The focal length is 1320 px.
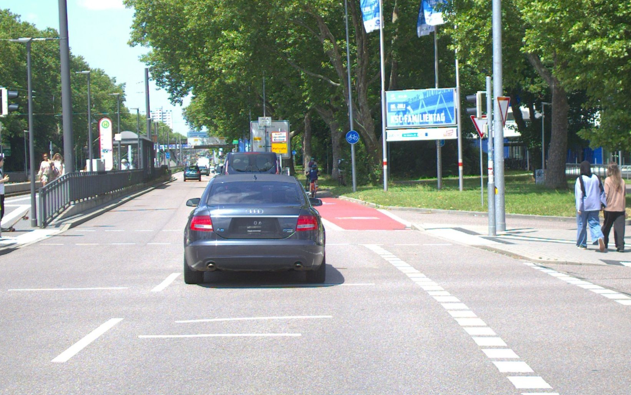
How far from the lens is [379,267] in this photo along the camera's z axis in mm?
19963

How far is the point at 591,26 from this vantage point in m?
37.1

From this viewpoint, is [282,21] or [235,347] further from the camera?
[282,21]

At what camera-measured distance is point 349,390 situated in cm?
892

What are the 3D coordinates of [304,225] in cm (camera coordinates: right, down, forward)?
(-13, 34, 1594)

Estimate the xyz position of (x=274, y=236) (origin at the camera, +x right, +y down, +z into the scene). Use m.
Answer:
(-0.50, 0.47, 15.90)

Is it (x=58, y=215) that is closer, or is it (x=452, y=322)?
(x=452, y=322)

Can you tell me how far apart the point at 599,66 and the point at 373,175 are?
1110 inches

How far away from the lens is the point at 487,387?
9043 millimetres

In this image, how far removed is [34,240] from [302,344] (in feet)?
55.1

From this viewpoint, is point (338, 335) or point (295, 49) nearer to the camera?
point (338, 335)

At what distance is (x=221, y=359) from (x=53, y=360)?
1.34m

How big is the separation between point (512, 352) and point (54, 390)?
3.90 metres

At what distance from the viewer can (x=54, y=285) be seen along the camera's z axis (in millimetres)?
17051

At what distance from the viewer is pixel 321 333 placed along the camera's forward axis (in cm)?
1199

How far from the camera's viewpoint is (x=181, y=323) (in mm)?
12803

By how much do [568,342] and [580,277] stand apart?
681 cm

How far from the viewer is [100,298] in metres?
15.2

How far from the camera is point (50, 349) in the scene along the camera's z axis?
35.8ft

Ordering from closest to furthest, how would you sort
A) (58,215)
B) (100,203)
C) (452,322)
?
(452,322) → (58,215) → (100,203)

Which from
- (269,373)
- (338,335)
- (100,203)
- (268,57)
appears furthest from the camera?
(268,57)

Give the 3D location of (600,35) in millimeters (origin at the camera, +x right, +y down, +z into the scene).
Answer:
(8204, -4636, 37926)

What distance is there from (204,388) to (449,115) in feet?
153
